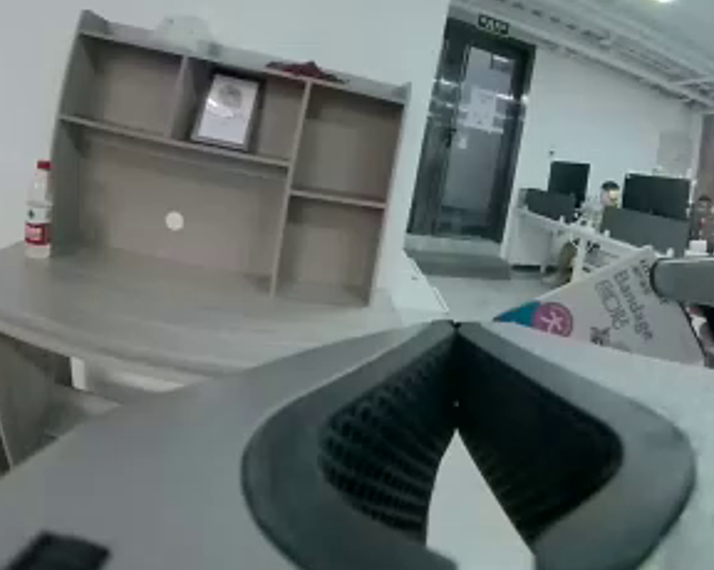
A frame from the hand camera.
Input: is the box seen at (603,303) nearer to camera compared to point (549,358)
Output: no
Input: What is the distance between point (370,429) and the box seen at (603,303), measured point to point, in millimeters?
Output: 218 millimeters
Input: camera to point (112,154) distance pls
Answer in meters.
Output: 0.945 meters
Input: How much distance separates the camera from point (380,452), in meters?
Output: 0.092 meters
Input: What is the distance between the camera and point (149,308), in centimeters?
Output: 80.6 centimeters
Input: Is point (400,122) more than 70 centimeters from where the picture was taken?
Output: yes
